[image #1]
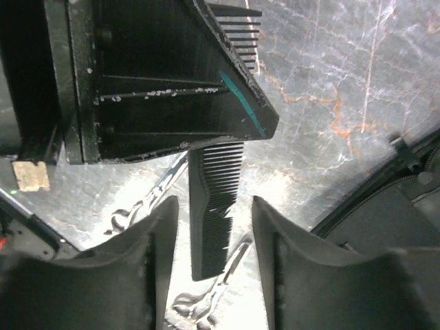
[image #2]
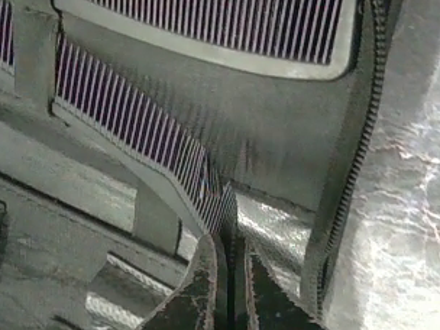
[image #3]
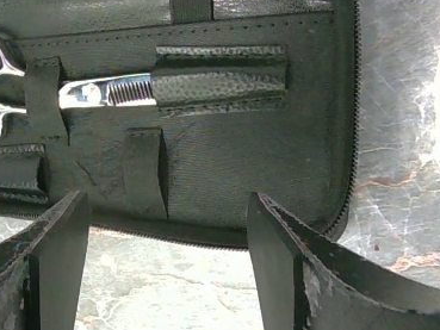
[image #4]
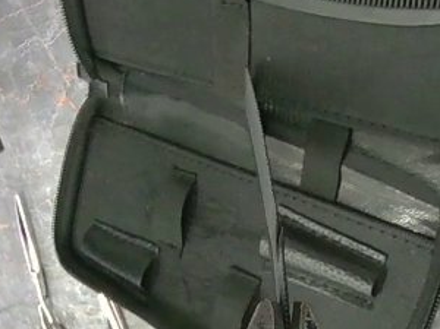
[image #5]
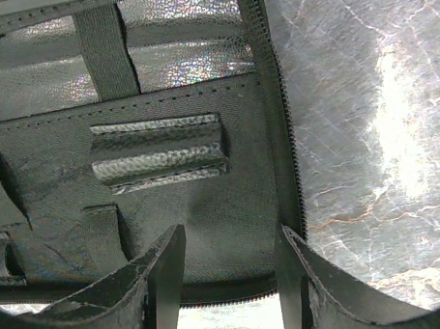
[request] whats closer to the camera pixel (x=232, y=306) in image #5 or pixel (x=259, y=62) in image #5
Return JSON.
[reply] {"answer": "pixel (x=259, y=62) in image #5"}
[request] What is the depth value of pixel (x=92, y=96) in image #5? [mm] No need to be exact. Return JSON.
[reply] {"answer_mm": 149}
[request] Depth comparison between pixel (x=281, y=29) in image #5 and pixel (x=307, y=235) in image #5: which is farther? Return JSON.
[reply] {"answer": "pixel (x=307, y=235) in image #5"}
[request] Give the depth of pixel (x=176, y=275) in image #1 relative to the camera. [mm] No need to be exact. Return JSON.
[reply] {"answer_mm": 301}
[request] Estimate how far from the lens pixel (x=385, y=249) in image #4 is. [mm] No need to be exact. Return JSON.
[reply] {"answer_mm": 208}
